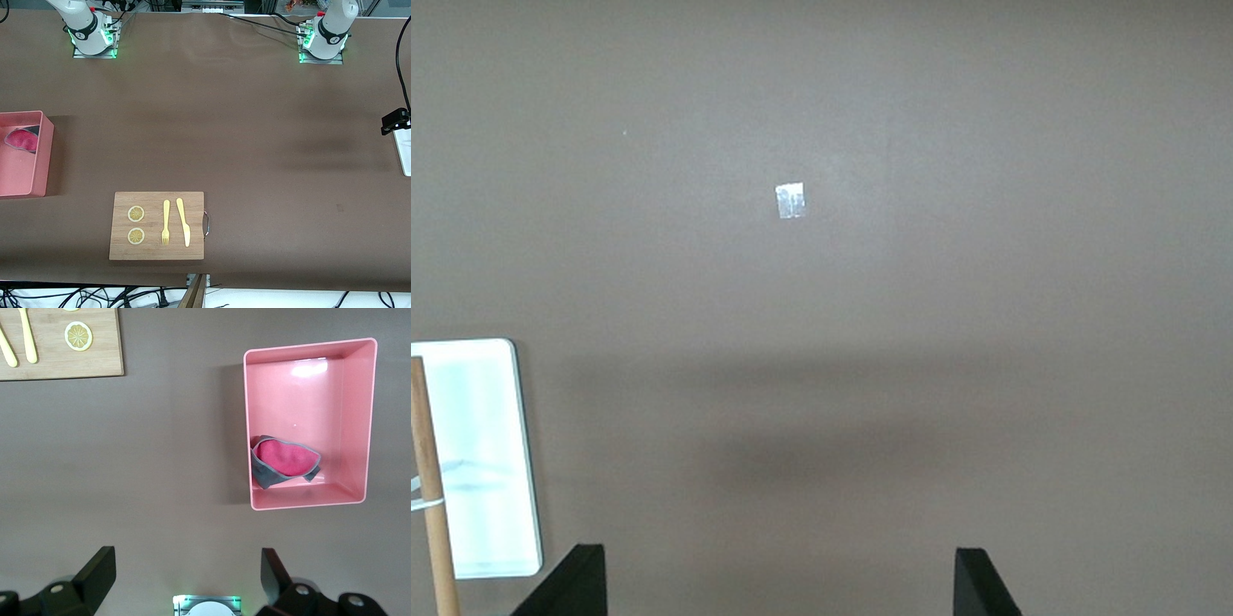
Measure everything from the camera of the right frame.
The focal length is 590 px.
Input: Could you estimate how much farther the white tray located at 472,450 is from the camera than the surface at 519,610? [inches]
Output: 17.9 inches
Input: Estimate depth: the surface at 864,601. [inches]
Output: 23.3 inches
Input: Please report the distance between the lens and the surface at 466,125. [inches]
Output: 21.5 inches
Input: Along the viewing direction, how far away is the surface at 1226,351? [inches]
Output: 22.3 inches
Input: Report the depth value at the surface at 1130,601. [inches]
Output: 23.3 inches
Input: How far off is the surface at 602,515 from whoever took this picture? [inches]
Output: 22.9 inches
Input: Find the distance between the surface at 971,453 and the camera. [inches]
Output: 22.7 inches
